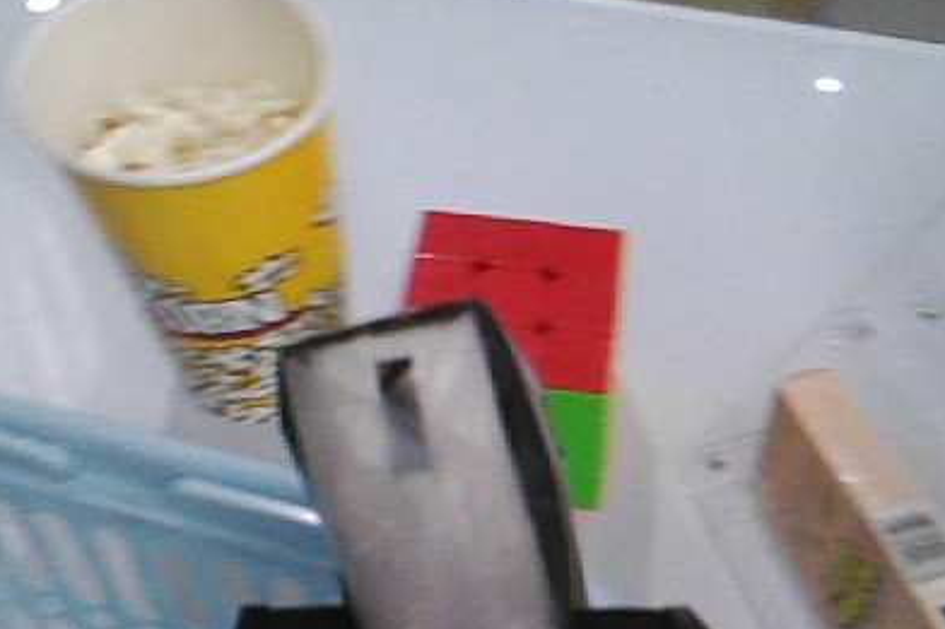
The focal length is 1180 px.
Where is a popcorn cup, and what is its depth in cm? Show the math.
Position in the image: (230, 244)
Endpoints: (113, 245), (327, 114)
Apparent span = sqrt((327 - 113)^2 + (245 - 114)^2) = 251 px
Physical span: about 9.6 cm
Depth = focal length * physical span / apparent span = 1180 * 9.6 / 251 = 45.1 cm
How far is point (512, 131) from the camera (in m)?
0.676
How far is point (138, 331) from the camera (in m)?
0.595
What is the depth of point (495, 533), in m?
0.107
